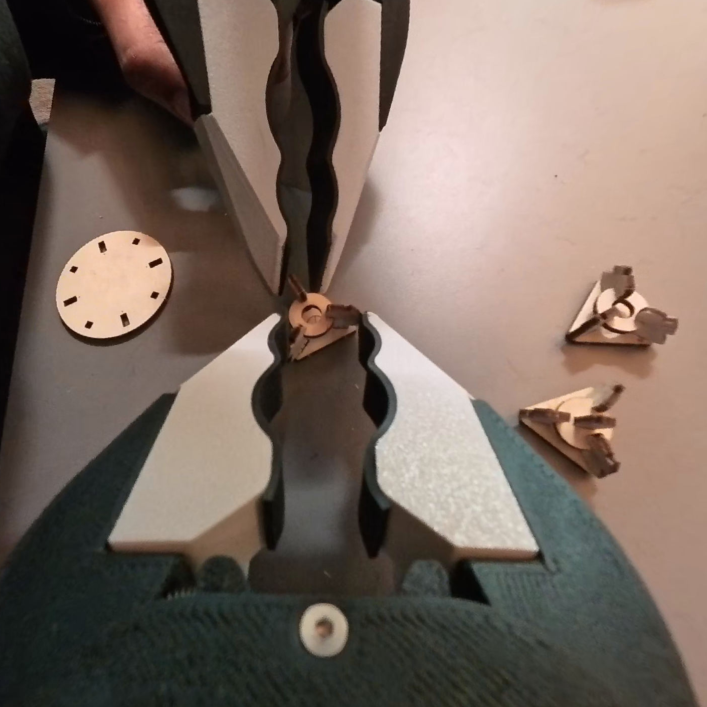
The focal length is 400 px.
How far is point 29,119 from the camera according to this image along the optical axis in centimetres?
21.0

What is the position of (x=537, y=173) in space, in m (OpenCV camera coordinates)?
(0.080, -0.079, 0.185)

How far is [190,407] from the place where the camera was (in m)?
0.088

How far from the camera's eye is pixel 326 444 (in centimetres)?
15.1

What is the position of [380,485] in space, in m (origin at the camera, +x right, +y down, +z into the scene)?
(0.004, 0.024, 0.073)

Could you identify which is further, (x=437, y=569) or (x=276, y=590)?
(x=276, y=590)

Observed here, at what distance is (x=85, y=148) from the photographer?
0.201m

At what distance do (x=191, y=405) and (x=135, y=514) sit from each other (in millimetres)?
28

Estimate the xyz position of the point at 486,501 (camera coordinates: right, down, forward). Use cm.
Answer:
(2.3, 2.6, 7.2)

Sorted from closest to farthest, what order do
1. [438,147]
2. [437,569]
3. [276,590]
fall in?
[437,569], [276,590], [438,147]

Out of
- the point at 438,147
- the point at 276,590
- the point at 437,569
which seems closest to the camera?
the point at 437,569

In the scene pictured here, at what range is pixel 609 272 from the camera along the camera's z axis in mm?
159

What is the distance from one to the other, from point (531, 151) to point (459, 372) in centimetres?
11.1

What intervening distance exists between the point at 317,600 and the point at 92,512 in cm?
4.1

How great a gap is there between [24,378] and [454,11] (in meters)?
0.279

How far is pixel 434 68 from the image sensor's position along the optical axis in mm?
207

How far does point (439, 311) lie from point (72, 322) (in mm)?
157

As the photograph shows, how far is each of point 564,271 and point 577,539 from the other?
130mm

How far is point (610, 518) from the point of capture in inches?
5.54

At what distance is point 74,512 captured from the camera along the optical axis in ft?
0.211

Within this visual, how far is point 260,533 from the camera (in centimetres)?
7.1
